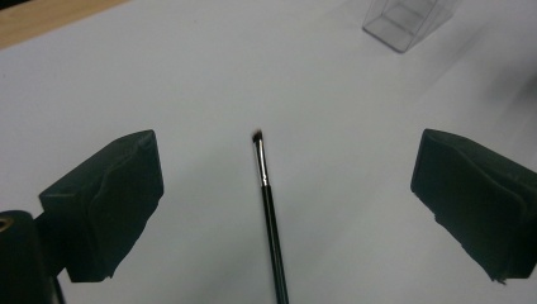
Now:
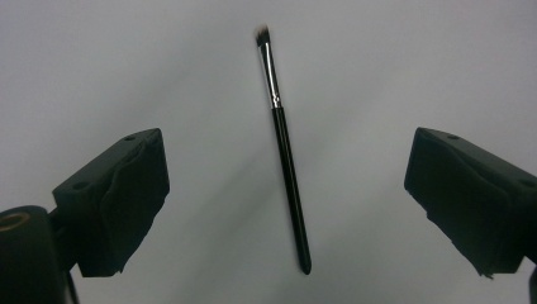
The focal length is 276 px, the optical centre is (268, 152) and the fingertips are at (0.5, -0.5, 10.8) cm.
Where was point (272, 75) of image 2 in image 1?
[263, 162]
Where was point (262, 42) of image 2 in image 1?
[257, 139]
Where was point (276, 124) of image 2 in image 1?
[264, 199]
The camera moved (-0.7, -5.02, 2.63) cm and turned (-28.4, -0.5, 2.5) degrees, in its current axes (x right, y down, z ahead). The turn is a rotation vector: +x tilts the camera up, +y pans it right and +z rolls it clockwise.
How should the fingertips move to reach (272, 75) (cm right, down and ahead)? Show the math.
In image 1: (263, 162)
Lens distortion: small
With the camera's turn undone = (263, 162) rotated by (28.4, 0.5, -2.5) degrees = (262, 16)
Shift in y = 16 - 75 = -59 px
Pixels from centre = 16 - 152 = -136 px
Depth = (focal length * move down - pixels from centre * move ahead) / shift = (276 * (-5.02) - (-136) * 2.63) / (-59) = (-1385.52 - (-357.68)) / (-59) = -1027.84 / (-59) = 17.4 cm
Right of the camera = (x - centre x) * depth / focal length = (272 - 268) * 17.4 / 276 = 0.3 cm
Down from the camera = (y - centre y) * depth / focal length = (75 - 152) * 17.4 / 276 = -4.9 cm
From the fingertips = (right, down, depth) - fingertips = (0.3, -4.9, 17.4) - (0.5, -0.5, 10.8) = (-0.2, -4.4, 6.6) cm
Between the fingers? no
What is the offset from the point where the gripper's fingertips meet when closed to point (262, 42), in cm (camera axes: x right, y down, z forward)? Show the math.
In image 1: (257, 139)
Lens distortion: small
With the camera's turn undone = (257, 139) rotated by (28.4, 0.5, -2.5) degrees = (254, -14)
Shift in y = -14 - 42 = -56 px
Pixels from centre = -14 - 152 = -166 px
Depth = (focal length * move down - pixels from centre * move ahead) / shift = (276 * (-5.02) - (-166) * 2.63) / (-56) = (-1385.52 - (-436.58)) / (-56) = -948.94 / (-56) = 16.9 cm
Right of the camera = (x - centre x) * depth / focal length = (262 - 268) * 16.9 / 276 = -0.4 cm
Down from the camera = (y - centre y) * depth / focal length = (42 - 152) * 16.9 / 276 = -6.7 cm
From the fingertips = (right, down, depth) - fingertips = (-0.4, -6.7, 16.9) - (0.5, -0.5, 10.8) = (-0.9, -6.2, 6.1) cm
Between the fingers? no
